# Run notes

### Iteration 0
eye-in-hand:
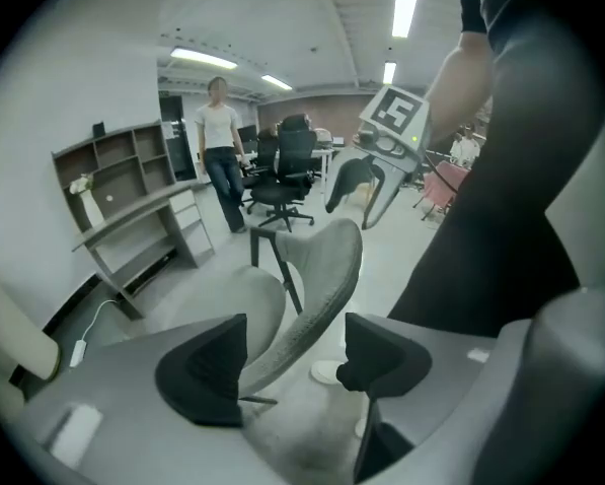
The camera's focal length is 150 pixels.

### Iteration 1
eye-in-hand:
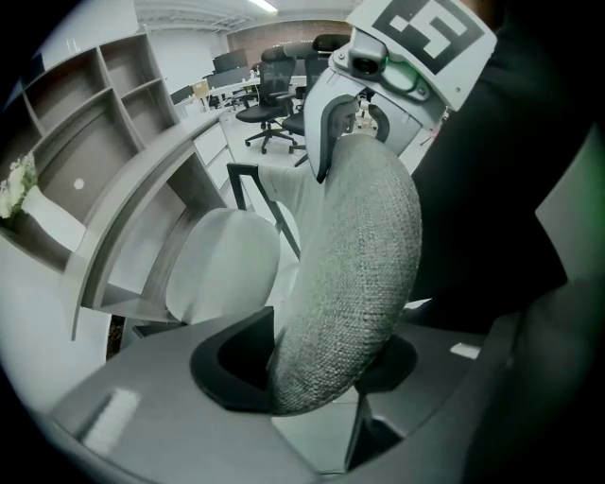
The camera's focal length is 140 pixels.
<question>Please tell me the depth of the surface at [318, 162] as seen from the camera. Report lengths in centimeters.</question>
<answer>around 14.1 centimeters</answer>
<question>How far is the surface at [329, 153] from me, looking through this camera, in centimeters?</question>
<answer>around 13.6 centimeters</answer>
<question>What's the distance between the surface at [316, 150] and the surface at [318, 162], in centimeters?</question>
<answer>around 1.2 centimeters</answer>
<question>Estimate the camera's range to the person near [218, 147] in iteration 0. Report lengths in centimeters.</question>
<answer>around 144.5 centimeters</answer>
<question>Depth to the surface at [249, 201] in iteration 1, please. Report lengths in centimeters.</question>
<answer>around 106.9 centimeters</answer>
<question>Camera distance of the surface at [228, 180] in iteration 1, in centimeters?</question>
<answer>around 77.2 centimeters</answer>
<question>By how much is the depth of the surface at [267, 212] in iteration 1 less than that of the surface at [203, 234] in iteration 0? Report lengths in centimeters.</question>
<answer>17.7 centimeters</answer>
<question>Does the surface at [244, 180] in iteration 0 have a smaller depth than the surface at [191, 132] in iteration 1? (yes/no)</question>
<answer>no</answer>
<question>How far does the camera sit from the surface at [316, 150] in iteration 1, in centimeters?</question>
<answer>around 13.4 centimeters</answer>
